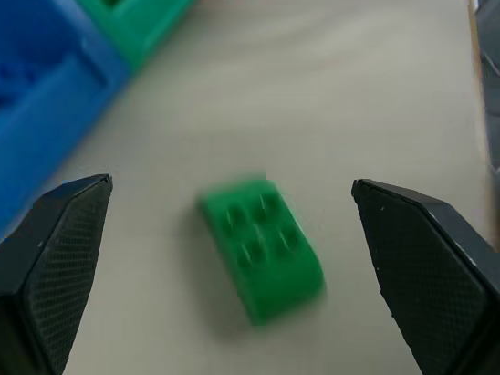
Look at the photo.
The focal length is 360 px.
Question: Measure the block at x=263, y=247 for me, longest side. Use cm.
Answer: Roughly 5.7 centimetres.

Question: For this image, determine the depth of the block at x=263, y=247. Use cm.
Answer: Roughly 14.1 centimetres.

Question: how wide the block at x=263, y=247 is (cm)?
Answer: Roughly 3.4 centimetres.

